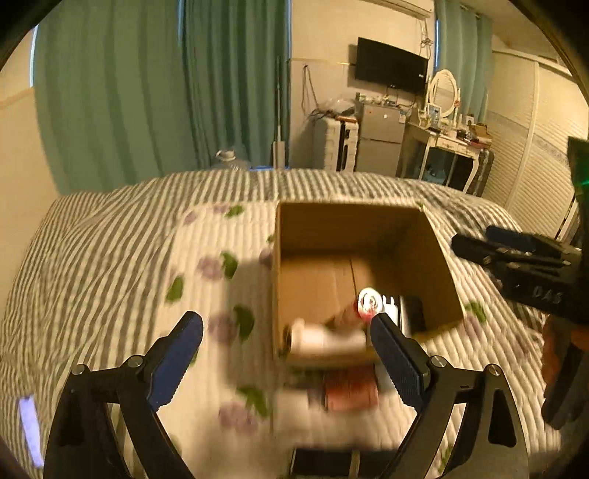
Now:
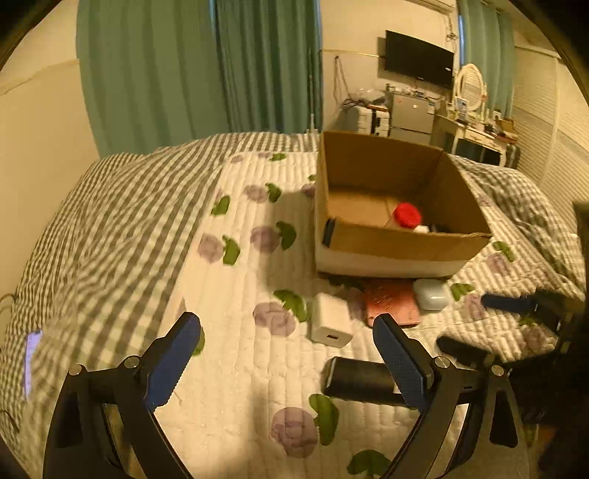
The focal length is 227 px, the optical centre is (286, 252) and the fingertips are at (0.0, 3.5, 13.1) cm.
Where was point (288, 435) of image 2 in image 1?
out of view
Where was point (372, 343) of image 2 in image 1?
[331, 429]
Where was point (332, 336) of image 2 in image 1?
[293, 430]
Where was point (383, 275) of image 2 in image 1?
[342, 366]
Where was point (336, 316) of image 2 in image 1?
[296, 410]
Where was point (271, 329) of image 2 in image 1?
[236, 430]
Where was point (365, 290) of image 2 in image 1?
[326, 375]
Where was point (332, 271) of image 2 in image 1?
[291, 365]
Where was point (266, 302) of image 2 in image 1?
[228, 405]
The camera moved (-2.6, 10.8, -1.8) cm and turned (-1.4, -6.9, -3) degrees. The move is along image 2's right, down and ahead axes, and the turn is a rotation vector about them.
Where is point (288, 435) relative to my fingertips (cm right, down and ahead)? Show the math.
Match in image 1: out of view, so can't triangulate
Depth ≈ 14.0 cm
Right of the camera ≈ 0.2 cm
Down from the camera ≈ 14.9 cm
Offset = (right, down, depth) − fingertips = (0.2, 14.9, 14.0) − (0.0, 3.5, 13.1) = (0.2, 11.4, 0.9) cm
Between the fingers? no
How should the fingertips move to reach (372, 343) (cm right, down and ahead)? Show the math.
Match in image 1: (331, 429)
Lens distortion: too large to triangulate
Depth ≈ 21.6 cm
Right of the camera ≈ 9.2 cm
Down from the camera ≈ 9.7 cm
Offset = (right, down, depth) − fingertips = (9.2, 9.7, 21.6) − (0.0, 3.5, 13.1) = (9.2, 6.2, 8.5) cm
Between the fingers? no
